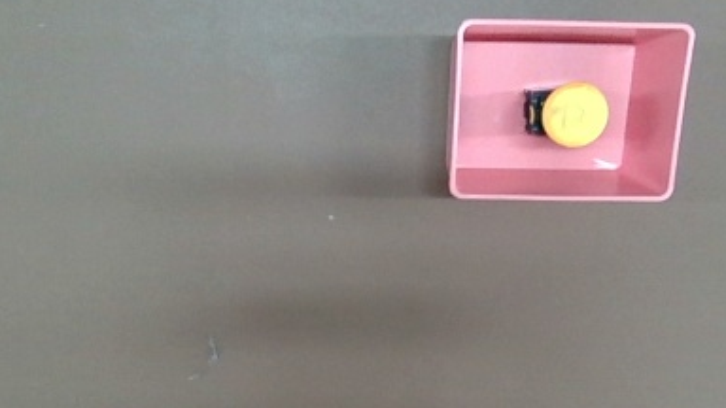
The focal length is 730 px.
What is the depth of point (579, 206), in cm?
54.2
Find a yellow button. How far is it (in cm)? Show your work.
Location: (577, 106)
Edges: (543, 114), (607, 114)
Apparent span = 607 − 543 = 64 px
Actual span ≈ 3.9 cm
Distance from the camera = focal length × actual span ÷ apparent span = 730 × 3.9 ÷ 64 = 44.5 cm
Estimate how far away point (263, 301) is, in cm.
55.7
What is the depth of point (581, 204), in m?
0.54
